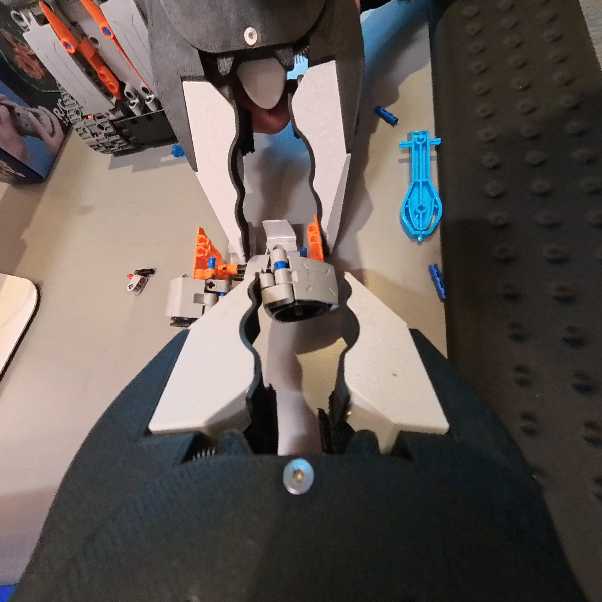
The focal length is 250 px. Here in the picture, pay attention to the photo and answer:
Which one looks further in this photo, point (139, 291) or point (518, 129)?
point (139, 291)

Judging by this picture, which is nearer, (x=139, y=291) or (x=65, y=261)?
(x=139, y=291)

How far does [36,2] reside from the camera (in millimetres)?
164

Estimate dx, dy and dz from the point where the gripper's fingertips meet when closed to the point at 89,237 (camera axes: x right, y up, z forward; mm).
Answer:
(-204, 45, 92)

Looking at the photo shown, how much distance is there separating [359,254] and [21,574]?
0.31 meters

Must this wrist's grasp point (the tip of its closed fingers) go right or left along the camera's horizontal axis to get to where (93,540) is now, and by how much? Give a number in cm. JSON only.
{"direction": "left", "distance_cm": 3.4}

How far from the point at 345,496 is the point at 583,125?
24.6cm

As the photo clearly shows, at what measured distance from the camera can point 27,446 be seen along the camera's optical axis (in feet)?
0.62

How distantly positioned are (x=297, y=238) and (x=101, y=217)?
20.4cm

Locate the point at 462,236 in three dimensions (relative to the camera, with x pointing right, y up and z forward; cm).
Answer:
(10.0, 4.0, 15.6)

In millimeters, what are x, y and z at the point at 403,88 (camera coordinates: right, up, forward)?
(90, 185, 220)

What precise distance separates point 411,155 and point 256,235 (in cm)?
13.1

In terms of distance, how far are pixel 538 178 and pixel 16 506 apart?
0.41 metres

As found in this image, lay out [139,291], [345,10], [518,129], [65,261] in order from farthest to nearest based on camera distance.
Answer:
[65,261] → [139,291] → [518,129] → [345,10]

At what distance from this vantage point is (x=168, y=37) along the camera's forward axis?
0.384 feet

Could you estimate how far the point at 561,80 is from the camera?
16.9 cm

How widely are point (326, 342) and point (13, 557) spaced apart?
250 millimetres

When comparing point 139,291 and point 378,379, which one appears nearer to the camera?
point 378,379

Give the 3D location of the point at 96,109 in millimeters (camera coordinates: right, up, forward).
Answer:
(-175, 164, 217)

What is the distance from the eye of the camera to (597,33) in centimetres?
23.4

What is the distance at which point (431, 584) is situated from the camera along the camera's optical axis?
0.123 feet

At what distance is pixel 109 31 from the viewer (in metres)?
0.17

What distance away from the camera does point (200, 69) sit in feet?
0.40

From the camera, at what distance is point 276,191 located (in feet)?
0.71

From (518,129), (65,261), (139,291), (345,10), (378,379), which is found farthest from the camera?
(65,261)

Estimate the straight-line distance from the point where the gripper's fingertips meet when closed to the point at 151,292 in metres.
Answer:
0.14

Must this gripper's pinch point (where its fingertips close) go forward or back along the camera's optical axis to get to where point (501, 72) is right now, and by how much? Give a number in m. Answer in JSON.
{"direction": "forward", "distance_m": 0.029}
